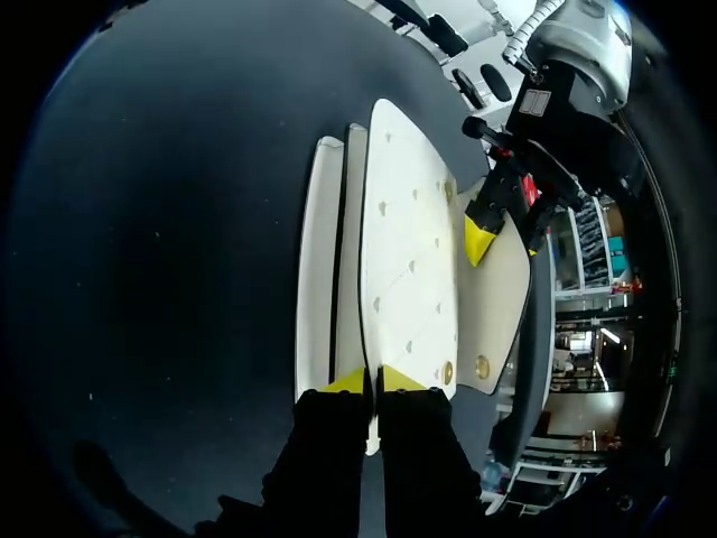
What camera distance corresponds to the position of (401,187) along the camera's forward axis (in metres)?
0.143

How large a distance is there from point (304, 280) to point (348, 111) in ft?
0.536

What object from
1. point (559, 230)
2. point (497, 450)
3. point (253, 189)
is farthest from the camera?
point (559, 230)

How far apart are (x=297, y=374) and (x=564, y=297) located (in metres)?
2.527

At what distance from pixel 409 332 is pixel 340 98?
0.696ft

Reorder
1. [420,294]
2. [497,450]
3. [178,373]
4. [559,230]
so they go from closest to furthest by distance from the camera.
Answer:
[178,373], [420,294], [497,450], [559,230]

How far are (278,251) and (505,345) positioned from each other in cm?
17.5

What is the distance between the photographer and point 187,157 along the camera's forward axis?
92 mm

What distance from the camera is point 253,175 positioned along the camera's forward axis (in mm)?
123

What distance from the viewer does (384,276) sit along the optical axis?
125mm

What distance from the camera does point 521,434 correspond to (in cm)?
68.9

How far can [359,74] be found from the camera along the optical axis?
0.198 meters

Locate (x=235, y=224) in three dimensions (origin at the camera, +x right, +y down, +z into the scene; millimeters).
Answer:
(-76, -30, 115)

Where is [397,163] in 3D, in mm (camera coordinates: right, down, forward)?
(17, -75, 141)

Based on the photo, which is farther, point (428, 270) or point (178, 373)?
point (428, 270)

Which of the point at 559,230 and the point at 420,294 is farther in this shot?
the point at 559,230

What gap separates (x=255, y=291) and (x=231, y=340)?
0.100 ft

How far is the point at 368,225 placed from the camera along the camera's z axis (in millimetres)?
118

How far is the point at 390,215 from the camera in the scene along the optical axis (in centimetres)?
13.2

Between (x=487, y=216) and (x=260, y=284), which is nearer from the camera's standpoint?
(x=260, y=284)

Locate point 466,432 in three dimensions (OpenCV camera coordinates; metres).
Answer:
(0.145, 0.235, 0.285)

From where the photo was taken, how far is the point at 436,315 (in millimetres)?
163

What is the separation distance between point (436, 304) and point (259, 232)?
126mm
